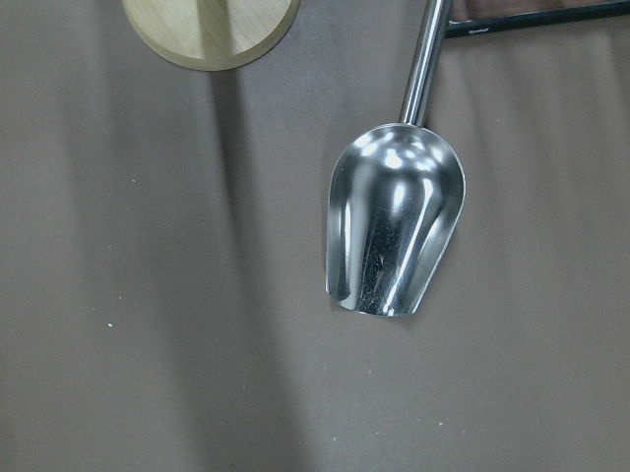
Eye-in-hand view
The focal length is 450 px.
[request] What distance is the metal scoop at (394, 231) from the camera at?
A) 110.4 cm
B) 33.7 cm
C) 50.1 cm
D) 74.3 cm
[reply] B
[request] The surface at (253, 279) to the metal scoop at (394, 231), how far?
A) 16.7 cm
B) 11.9 cm
C) 8.5 cm
D) 23.4 cm
[reply] B
[request] What's the length of the vector from the surface at (91, 152) to the surface at (299, 143)?
A) 17.2 cm
B) 9.2 cm
[reply] A
[request] Depth reading at the surface at (276, 179)?
A) 19.1 cm
B) 36.9 cm
C) 71.4 cm
D) 9.9 cm
[reply] B
[request] Distance from camera to the surface at (378, 240): does it exceed 40 cm?
A) Yes
B) No
[reply] B
[request] For this image, determine the depth of the surface at (299, 143).
A) 17.4 cm
B) 37.0 cm
[reply] B
